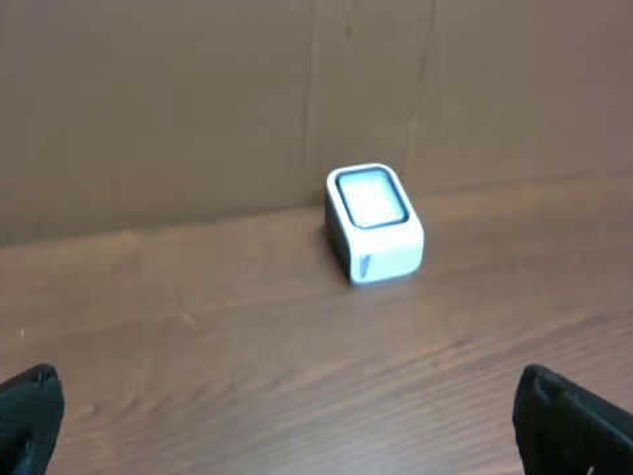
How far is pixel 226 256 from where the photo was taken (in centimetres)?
53.2

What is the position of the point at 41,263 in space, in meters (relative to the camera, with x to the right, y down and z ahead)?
(-0.345, 0.032, 0.509)

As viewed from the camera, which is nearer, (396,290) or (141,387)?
(141,387)

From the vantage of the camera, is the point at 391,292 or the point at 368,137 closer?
the point at 391,292

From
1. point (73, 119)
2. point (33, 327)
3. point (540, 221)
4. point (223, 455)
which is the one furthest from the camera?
point (540, 221)

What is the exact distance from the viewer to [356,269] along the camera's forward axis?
1.594 ft

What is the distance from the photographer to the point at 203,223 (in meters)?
0.583

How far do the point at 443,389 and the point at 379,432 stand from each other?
78mm

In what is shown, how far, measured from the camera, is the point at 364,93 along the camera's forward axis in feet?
1.759

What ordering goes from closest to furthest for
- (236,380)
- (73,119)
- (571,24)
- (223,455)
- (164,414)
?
1. (223,455)
2. (164,414)
3. (236,380)
4. (73,119)
5. (571,24)

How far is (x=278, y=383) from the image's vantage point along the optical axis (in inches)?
15.81

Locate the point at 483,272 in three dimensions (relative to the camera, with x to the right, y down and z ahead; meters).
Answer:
(0.200, 0.042, 0.533)

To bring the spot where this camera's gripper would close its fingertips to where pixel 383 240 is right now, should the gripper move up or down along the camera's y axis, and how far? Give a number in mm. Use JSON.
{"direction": "up", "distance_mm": 30}

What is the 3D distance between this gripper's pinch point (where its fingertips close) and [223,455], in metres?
0.300

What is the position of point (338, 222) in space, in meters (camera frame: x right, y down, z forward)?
(0.024, -0.017, 0.492)

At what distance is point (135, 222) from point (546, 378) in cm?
57.4

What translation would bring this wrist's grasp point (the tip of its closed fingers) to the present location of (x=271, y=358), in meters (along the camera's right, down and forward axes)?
(-0.037, 0.086, 0.328)

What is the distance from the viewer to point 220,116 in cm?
51.1

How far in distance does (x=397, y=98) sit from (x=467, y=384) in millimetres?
345

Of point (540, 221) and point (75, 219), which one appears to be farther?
point (540, 221)

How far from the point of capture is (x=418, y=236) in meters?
0.492

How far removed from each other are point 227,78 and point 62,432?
39.4 cm

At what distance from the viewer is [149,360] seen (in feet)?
1.350

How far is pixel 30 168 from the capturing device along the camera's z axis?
19.53 inches

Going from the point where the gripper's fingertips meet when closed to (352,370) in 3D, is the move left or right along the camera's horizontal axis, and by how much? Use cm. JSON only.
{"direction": "right", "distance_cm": 4.3}

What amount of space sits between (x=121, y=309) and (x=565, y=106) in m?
0.636

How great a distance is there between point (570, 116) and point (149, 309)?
620 millimetres
